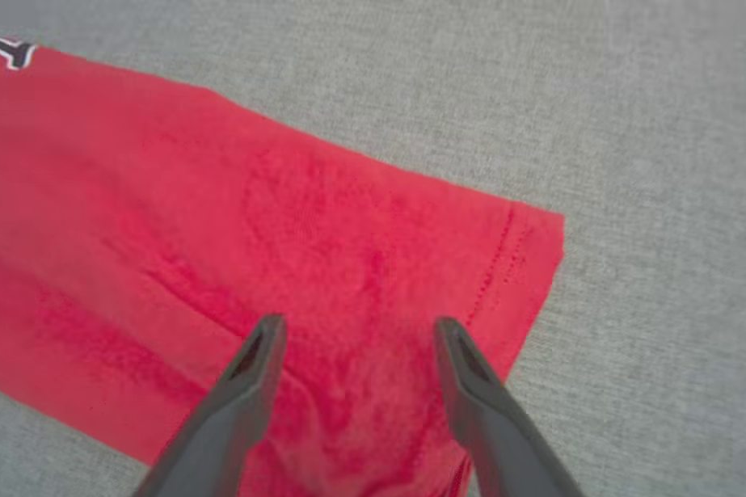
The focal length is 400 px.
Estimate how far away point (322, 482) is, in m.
0.120
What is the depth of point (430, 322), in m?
0.126
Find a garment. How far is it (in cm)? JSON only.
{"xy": [99, 216], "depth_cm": 14.9}
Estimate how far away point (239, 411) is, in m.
0.078
